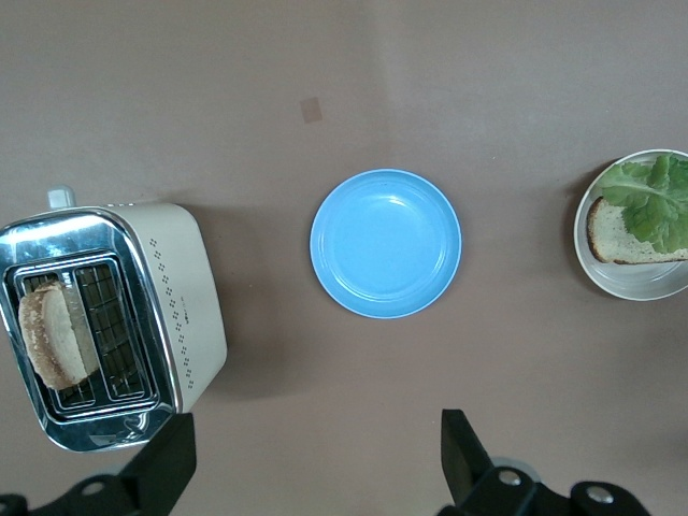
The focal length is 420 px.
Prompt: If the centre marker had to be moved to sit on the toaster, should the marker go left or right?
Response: left

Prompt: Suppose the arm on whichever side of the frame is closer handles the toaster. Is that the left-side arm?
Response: yes

